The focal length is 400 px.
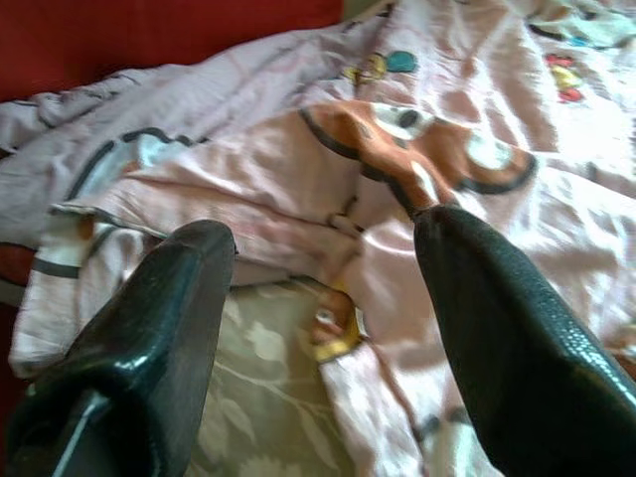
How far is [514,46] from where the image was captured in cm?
59.4

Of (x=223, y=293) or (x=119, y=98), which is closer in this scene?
(x=223, y=293)

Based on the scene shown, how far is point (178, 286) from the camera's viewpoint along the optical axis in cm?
6.5

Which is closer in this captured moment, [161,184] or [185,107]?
[161,184]

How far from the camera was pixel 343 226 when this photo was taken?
1.132ft

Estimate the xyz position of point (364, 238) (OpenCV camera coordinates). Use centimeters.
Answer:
(4.0, 0.2, 31.6)

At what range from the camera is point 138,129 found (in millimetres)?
423

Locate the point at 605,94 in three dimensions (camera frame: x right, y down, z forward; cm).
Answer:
(39.7, -19.1, 52.9)

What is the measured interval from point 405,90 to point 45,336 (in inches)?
18.97

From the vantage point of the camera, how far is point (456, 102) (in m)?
0.518

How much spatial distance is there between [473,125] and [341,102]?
8.21 inches

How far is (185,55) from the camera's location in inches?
20.72

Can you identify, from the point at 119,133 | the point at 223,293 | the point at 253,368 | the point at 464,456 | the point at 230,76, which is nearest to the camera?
the point at 223,293

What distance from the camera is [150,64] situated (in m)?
0.505

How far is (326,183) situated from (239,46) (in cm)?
32.4

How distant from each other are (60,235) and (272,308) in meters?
0.198

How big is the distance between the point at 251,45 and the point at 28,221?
1.202ft

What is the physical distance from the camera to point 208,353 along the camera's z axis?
80mm

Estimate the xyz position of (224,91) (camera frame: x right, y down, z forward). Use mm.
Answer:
(-113, -179, 491)

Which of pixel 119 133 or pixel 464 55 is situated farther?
pixel 464 55

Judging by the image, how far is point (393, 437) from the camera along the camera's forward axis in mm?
257

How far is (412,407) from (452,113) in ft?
1.239

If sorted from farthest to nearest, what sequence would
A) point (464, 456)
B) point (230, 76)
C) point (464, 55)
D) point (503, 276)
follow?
point (464, 55) > point (230, 76) > point (464, 456) > point (503, 276)
